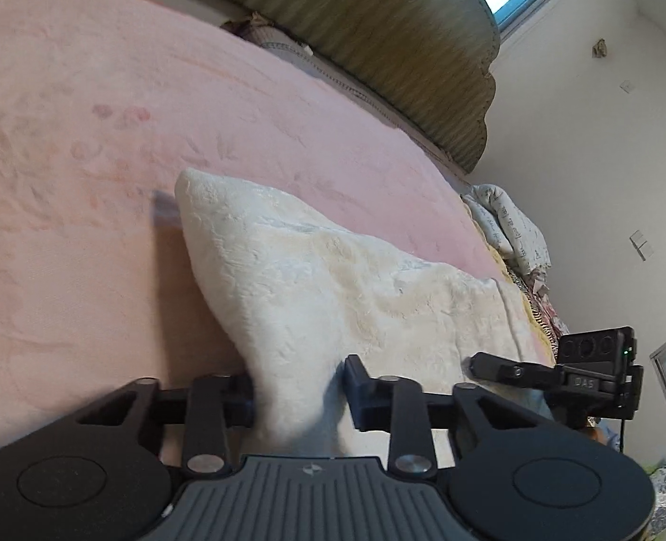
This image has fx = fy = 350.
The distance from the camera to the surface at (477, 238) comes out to 30.1 in.
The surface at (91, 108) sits 7.3 in from the camera.
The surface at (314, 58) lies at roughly 47.7 in from the camera.
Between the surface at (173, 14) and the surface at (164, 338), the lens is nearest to the surface at (164, 338).
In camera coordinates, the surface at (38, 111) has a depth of 5.8 in.
